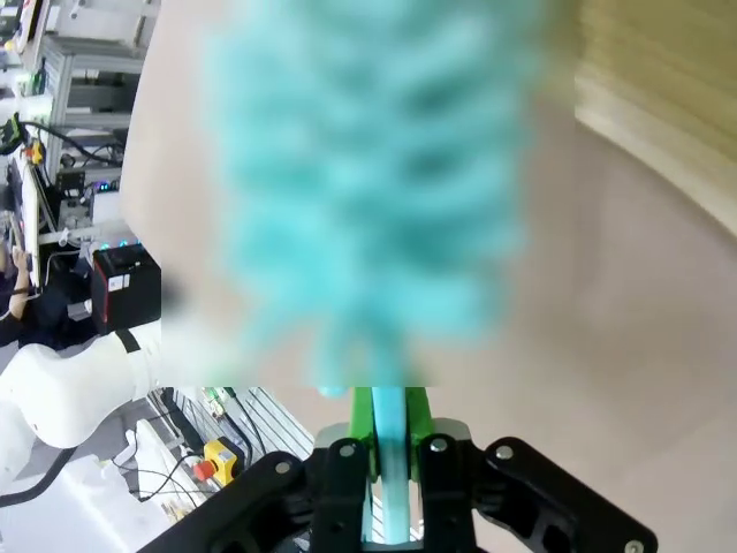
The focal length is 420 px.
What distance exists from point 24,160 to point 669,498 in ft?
8.258

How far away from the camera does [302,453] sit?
0.671 meters

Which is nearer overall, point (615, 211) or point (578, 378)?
point (615, 211)

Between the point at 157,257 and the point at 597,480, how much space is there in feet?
1.996

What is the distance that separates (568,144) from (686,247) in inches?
3.98

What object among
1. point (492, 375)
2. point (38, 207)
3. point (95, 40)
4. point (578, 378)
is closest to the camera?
point (578, 378)

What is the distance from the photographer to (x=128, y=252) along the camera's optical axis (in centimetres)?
191.1

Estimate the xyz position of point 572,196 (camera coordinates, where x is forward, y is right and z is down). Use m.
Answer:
(0.241, 0.131, -0.057)

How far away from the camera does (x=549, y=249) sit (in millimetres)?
258

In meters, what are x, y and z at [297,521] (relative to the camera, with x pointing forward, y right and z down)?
(0.102, -0.020, 0.066)

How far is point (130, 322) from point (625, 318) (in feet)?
7.107

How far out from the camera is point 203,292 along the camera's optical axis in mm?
504

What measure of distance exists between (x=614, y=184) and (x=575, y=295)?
0.078m

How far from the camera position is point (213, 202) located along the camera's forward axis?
1.494 ft

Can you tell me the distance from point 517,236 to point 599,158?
7.8 cm

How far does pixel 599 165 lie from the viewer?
0.227 meters

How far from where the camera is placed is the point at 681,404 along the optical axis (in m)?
0.217

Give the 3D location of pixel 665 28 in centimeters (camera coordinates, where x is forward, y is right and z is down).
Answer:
(17.5, 18.7, -16.2)

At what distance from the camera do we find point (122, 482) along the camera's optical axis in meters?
0.773

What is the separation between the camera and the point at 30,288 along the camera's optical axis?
5.331ft

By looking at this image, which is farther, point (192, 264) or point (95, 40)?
point (95, 40)

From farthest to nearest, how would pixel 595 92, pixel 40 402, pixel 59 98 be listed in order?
pixel 59 98, pixel 40 402, pixel 595 92
